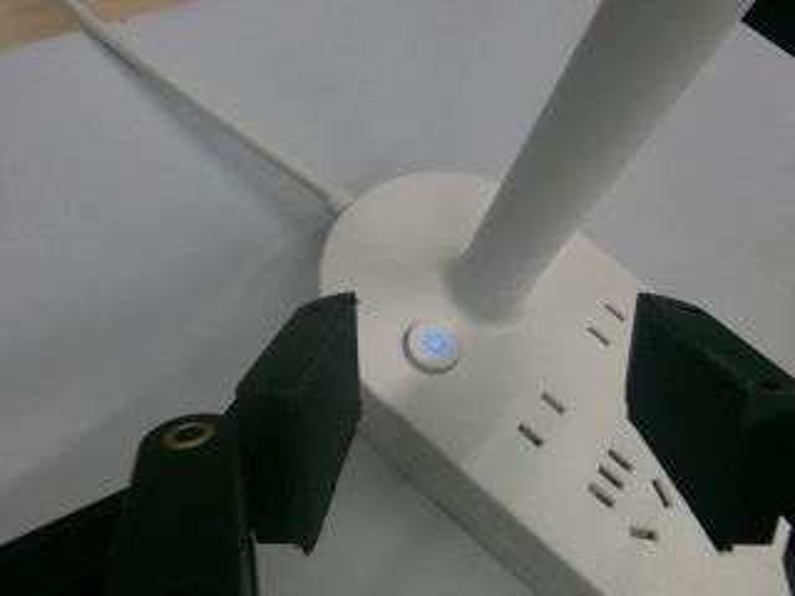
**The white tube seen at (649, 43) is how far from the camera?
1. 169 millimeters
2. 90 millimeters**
2

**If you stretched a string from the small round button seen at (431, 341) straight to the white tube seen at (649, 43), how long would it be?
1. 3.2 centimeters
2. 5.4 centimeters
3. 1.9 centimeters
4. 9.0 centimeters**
4

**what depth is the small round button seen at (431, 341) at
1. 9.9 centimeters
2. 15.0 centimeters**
2

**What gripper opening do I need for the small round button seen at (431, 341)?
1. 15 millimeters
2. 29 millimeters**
1

